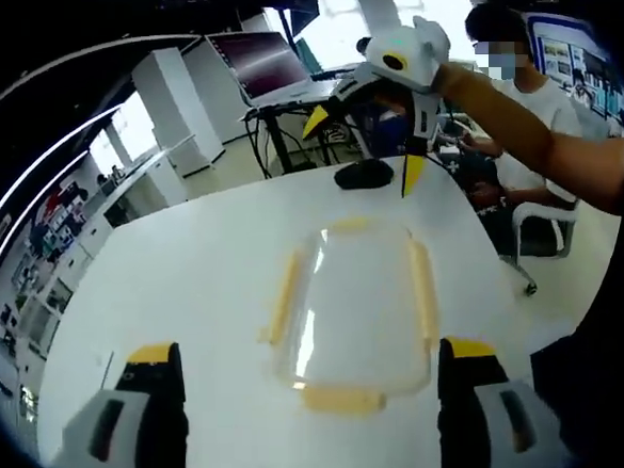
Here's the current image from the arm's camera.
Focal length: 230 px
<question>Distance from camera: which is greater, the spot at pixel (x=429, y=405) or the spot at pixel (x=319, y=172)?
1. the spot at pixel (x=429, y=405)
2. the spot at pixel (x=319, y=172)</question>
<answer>2</answer>
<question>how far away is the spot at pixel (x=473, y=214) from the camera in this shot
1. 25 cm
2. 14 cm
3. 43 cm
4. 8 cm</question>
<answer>1</answer>
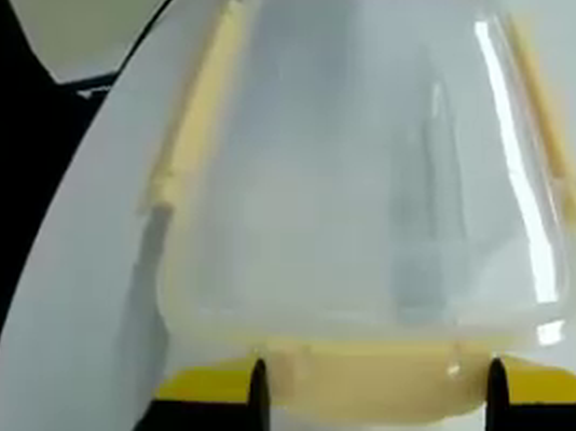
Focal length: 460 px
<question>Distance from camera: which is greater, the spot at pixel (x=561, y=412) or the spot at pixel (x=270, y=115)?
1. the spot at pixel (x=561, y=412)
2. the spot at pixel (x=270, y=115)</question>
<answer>2</answer>
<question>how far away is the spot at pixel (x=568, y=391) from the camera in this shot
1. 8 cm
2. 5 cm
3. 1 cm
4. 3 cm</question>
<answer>1</answer>
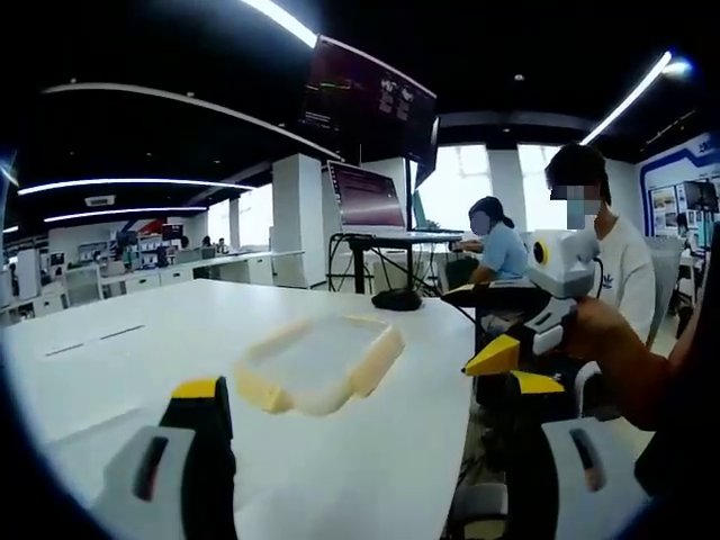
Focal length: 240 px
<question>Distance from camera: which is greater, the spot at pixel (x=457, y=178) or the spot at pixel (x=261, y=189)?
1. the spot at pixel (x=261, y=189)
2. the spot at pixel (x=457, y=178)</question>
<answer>1</answer>
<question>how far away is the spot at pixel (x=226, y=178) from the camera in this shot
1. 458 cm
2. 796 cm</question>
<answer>1</answer>
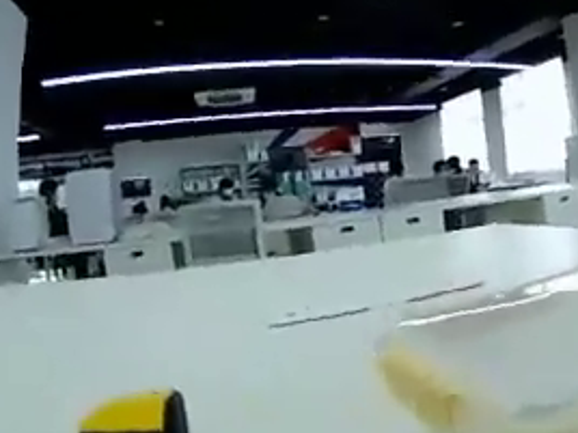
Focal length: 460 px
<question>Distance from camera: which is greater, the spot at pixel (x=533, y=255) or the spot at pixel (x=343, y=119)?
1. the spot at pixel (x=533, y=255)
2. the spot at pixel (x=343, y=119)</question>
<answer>2</answer>
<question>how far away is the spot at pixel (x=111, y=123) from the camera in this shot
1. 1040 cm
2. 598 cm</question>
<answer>2</answer>
